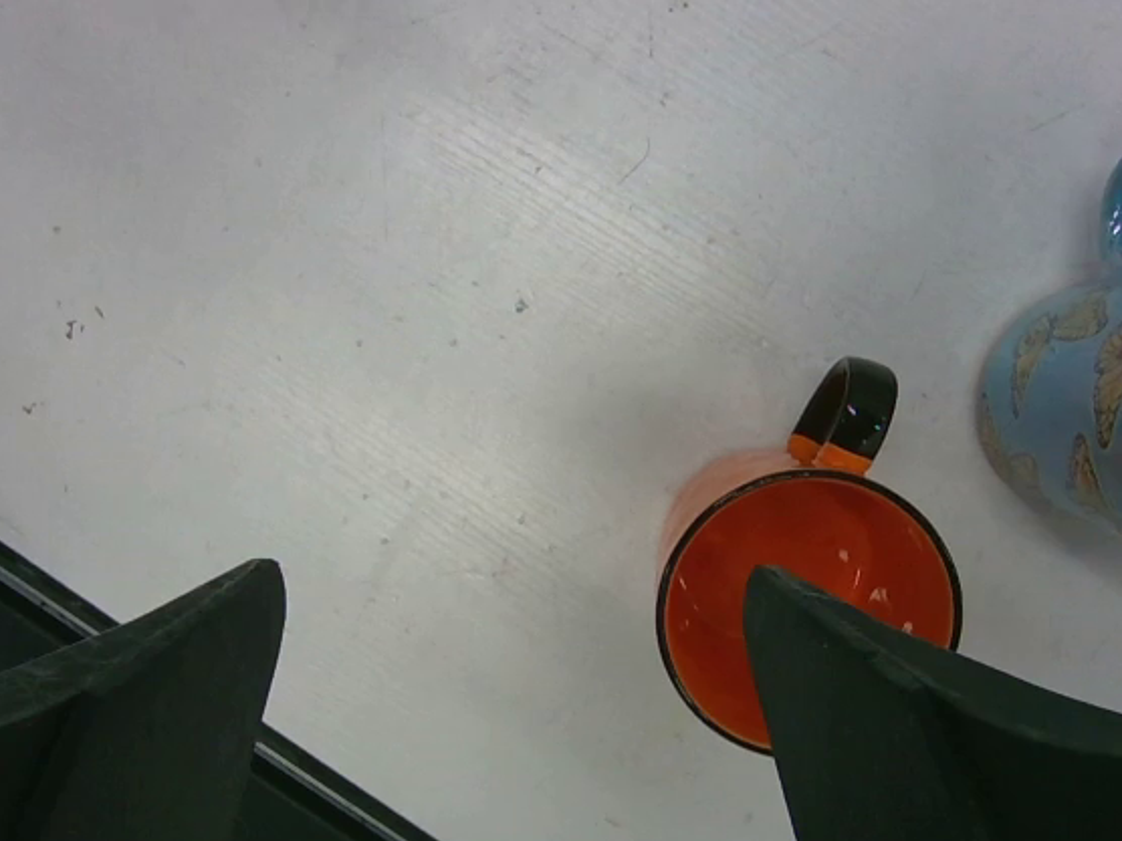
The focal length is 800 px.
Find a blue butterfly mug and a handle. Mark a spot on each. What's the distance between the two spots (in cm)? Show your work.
Blue butterfly mug: pixel (1078, 422), depth ≈ 22.1 cm
Handle: pixel (840, 432), depth ≈ 23.3 cm
Difference across the image ≈ 6.3 cm
Depth difference = 23.3 − 22.1 = 1.2 cm
Total distance = √(difference across the image² + depth difference²) = √(6.3² + 1.2²) = 6.4 cm
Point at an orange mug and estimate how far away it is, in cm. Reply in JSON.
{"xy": [800, 509], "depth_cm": 30.4}
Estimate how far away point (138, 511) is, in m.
0.353
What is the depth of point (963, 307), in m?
0.289
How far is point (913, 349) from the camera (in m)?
0.294
